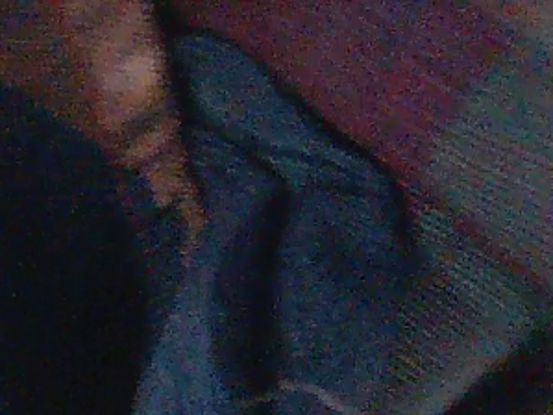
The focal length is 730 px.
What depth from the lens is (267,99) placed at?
0.090m

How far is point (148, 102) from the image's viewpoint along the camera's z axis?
0.090 meters

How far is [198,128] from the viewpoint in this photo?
0.300ft

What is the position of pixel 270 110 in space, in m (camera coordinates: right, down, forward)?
(-0.001, -0.012, 0.090)

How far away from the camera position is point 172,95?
0.091 meters

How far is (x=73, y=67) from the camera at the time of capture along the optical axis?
9.0 centimetres

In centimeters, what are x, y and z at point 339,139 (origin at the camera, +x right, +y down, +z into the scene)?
(0.7, -0.8, 8.9)

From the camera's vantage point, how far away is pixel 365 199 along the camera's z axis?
0.288 feet

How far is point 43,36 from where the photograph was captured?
8.9 cm

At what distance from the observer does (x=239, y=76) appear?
9.1cm

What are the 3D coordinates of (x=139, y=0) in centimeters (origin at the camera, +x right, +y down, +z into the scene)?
(-1.7, -2.6, 8.9)

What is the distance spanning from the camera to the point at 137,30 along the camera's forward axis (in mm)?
90
